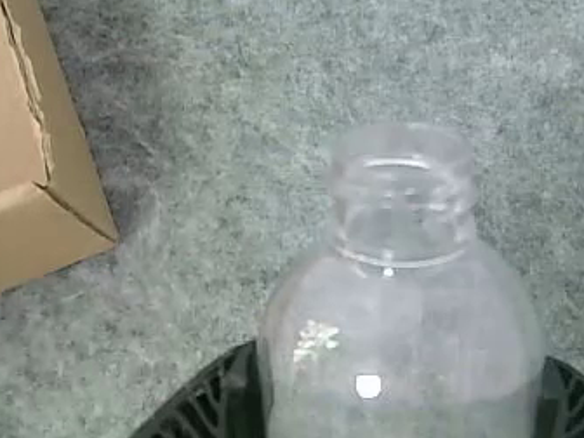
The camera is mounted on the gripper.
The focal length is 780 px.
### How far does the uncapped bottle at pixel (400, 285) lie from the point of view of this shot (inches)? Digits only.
5.1

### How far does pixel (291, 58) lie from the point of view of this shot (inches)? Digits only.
10.7

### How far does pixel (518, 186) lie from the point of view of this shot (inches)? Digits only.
9.6

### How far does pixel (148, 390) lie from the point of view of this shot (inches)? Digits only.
9.5

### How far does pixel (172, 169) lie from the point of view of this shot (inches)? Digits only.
10.4

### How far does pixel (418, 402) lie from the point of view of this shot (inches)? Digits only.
4.9

